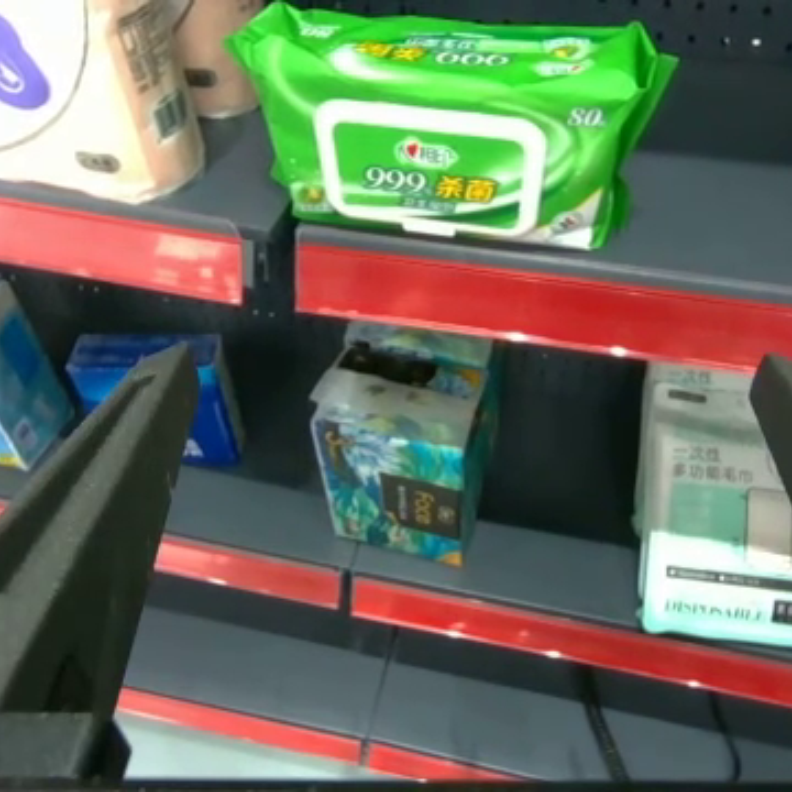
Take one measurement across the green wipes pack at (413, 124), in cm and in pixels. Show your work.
Actual size ≈ 18.6 cm
Edge pixels: (267, 116), (638, 137)
Apparent size = √((638 − 267)² + (137 − 116)²) = 372 px
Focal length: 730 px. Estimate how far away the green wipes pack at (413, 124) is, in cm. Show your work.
Distance = focal length × actual size ÷ apparent size = 730 × 18.6 ÷ 372 = 36.5 cm
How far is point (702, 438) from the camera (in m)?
0.686
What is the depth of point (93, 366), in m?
0.674
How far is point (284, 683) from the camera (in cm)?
96.0
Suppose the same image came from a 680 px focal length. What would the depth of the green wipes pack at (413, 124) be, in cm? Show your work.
Distance = focal length × actual size ÷ apparent size = 680 × 18.6 ÷ 372 = 34.0 cm
